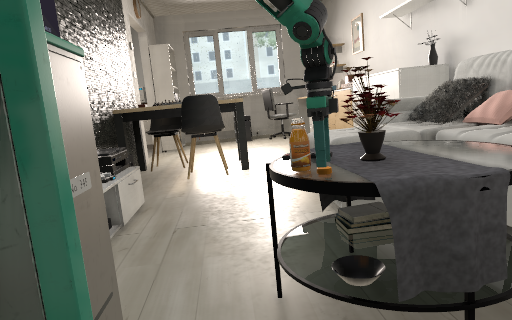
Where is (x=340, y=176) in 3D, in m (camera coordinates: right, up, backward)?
(0.211, -0.041, -0.895)

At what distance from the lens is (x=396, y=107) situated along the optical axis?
8.657 ft

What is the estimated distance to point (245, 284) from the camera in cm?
135.8

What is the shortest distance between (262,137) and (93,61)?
440.9 centimetres

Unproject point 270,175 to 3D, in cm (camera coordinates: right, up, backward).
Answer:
(4.5, -4.8, -111.5)

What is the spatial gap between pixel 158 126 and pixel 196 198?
7.056 feet

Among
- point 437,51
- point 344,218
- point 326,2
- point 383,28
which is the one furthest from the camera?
point 326,2

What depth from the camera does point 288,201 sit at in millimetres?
2449

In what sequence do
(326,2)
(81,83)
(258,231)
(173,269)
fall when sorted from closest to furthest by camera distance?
(81,83) → (173,269) → (258,231) → (326,2)

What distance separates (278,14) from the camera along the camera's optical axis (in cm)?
83.0

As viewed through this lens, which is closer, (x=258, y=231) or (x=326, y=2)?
(x=258, y=231)

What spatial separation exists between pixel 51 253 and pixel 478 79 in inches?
101.08

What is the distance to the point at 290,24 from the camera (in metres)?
0.83

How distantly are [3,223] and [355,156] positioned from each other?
99.0 centimetres

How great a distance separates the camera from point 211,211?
7.823 feet

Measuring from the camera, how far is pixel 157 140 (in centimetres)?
458.4

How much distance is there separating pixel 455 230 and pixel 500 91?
1761 millimetres

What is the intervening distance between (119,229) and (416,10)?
3533 mm

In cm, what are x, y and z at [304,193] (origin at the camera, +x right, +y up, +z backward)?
(35.5, -24.5, -262.1)

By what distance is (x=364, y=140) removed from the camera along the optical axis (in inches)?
41.57

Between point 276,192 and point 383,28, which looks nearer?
point 276,192

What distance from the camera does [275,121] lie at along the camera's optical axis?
736.5 centimetres

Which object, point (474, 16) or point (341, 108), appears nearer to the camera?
point (474, 16)
